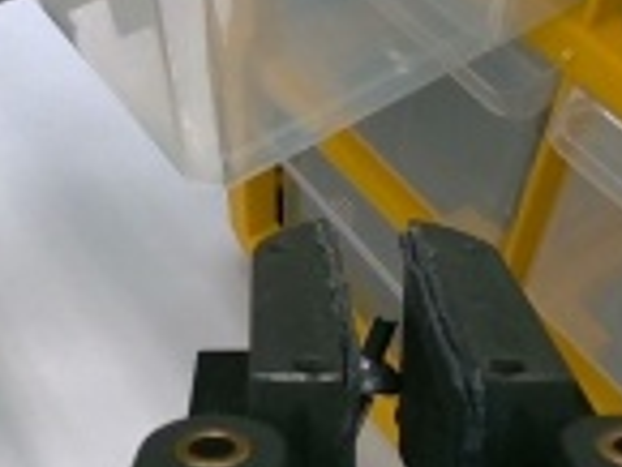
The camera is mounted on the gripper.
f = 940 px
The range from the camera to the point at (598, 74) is 19.3 cm.
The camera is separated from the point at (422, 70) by 17.6 cm.
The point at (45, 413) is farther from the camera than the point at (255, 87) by 22.0 cm.
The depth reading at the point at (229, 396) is 8.8 cm.
